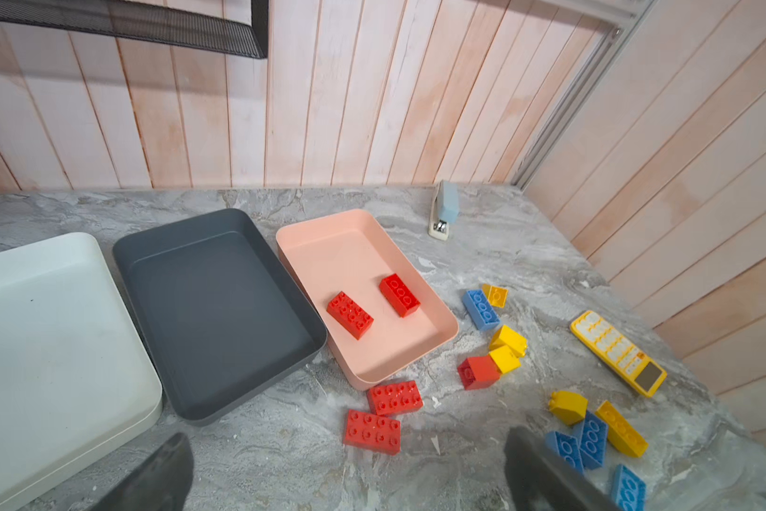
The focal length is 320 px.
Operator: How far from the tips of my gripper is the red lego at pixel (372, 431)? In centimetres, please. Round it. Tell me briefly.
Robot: About 30 cm from the red lego at pixel (372, 431).
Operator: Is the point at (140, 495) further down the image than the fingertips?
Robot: Yes.
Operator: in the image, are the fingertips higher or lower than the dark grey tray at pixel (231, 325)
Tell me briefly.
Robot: The fingertips are lower in the image.
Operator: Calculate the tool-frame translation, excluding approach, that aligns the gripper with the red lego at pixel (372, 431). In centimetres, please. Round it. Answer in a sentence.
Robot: Aligning the claw with the red lego at pixel (372, 431) in gripper coordinates takes 3 cm right and 24 cm down.
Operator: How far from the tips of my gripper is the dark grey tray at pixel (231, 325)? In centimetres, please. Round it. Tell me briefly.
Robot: About 37 cm from the dark grey tray at pixel (231, 325).
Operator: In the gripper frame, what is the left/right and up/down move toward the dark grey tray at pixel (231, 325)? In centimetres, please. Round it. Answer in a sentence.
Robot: In the gripper's own frame, pointing the fingers straight at the dark grey tray at pixel (231, 325) calls for a shift of 15 cm left and 17 cm down.
